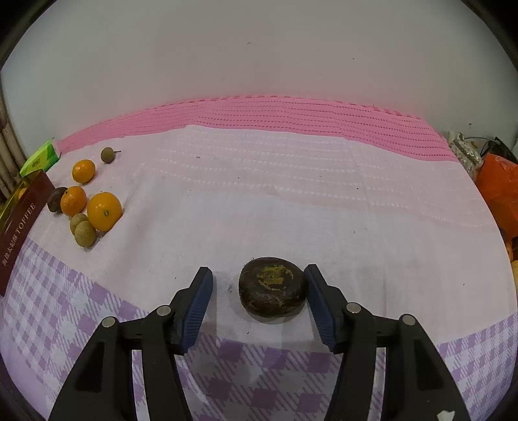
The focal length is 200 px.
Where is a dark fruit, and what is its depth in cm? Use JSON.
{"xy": [272, 285], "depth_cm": 9.8}
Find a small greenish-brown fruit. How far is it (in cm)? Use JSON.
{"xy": [85, 234], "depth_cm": 13.0}
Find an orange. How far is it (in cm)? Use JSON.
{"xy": [105, 209], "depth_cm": 13.2}
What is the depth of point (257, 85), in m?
0.329
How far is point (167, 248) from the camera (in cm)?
13.8
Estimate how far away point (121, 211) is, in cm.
15.1
